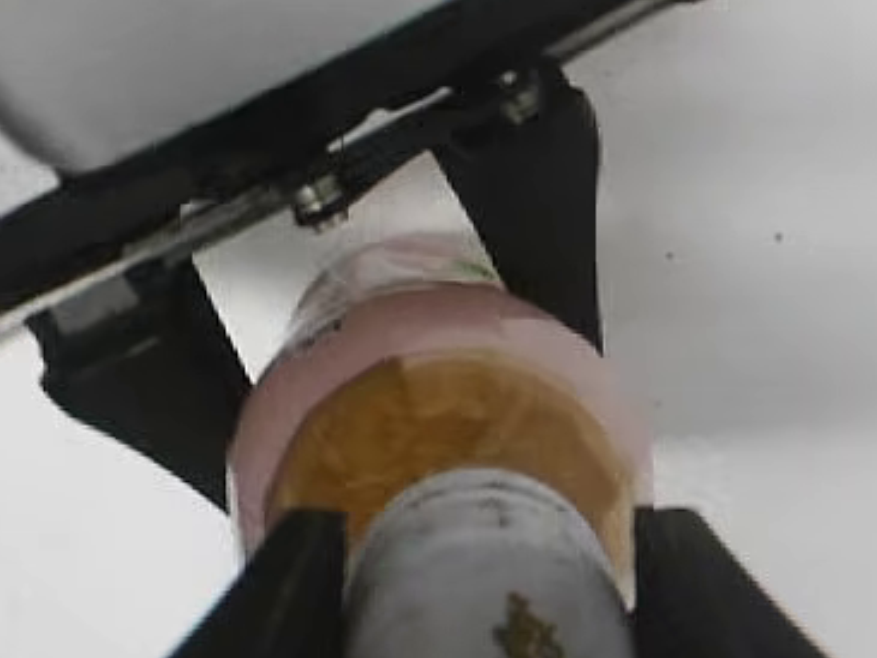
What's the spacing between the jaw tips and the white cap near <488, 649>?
2.0 cm
